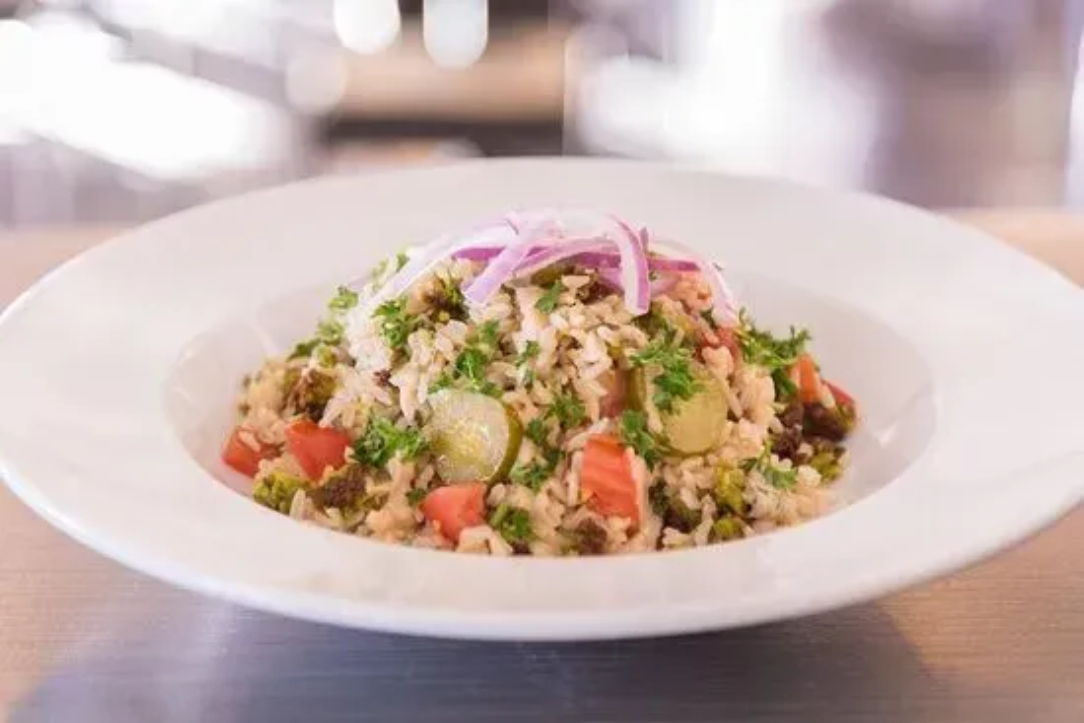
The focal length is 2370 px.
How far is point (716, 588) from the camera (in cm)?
48.3
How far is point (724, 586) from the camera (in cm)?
48.4
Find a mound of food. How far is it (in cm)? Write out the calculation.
Position in the image: (542, 400)
Endpoints: (241, 400), (850, 400)
Apparent size = 850 - 241 = 609 px
Physical size: about 15.1 cm
Depth = focal length * physical size / apparent size = 2370 * 15.1 / 609 = 58.8 cm
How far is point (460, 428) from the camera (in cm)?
57.7
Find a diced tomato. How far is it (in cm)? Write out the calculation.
Position in the image: (609, 477)
Endpoints: (594, 436), (625, 517)
Apparent size = sqrt((625 - 594)^2 + (517 - 436)^2) = 87 px
Physical size: about 2.1 cm
Depth = focal length * physical size / apparent size = 2370 * 2.1 / 87 = 57.2 cm
